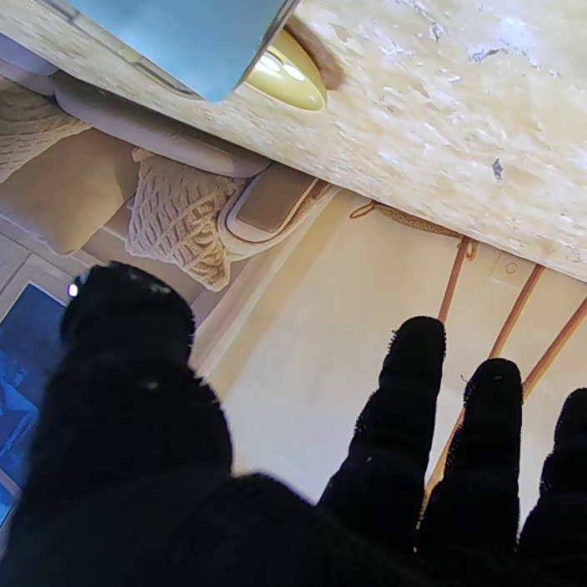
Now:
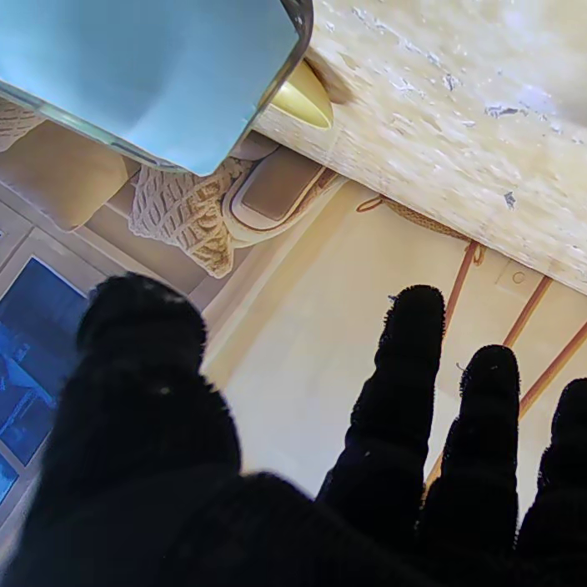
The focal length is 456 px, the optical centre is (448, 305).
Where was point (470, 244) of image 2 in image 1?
[462, 241]
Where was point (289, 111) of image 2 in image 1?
[283, 99]
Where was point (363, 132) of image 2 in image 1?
[355, 119]
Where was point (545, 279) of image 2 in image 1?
[537, 268]
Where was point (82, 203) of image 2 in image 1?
[79, 228]
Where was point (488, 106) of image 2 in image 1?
[471, 52]
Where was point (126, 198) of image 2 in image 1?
[122, 220]
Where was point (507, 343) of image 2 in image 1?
[504, 335]
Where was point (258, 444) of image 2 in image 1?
[257, 450]
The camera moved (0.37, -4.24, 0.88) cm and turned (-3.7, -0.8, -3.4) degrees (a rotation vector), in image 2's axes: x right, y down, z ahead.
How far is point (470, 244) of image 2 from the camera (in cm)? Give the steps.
In image 1: (462, 241)
Lens distortion: small
Corrected for the turn = (462, 241) rotated by (3.7, 0.8, 3.4) degrees = (473, 212)
Parallax in y = 212 - 244 = -32 px
Pixels from centre = 212 - 305 = -93 px
Depth = (focal length × move down - pixels from centre × move ahead) / parallax = (456 × (-4.24) - (-93) × 0.88) / (-32) = (-1933.44 - (-81.84)) / (-32) = -1851.6 / (-32) = 57.9 cm
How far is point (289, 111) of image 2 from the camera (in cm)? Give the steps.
In image 1: (283, 99)
Lens distortion: small
Corrected for the turn = (283, 99) rotated by (3.7, 0.8, 3.4) degrees = (299, 54)
Parallax in y = 54 - 111 = -57 px
Pixels from centre = 54 - 305 = -251 px
Depth = (focal length × move down - pixels from centre × move ahead) / parallax = (456 × (-4.24) - (-251) × 0.88) / (-57) = (-1933.44 - (-220.88)) / (-57) = -1712.56 / (-57) = 30.0 cm
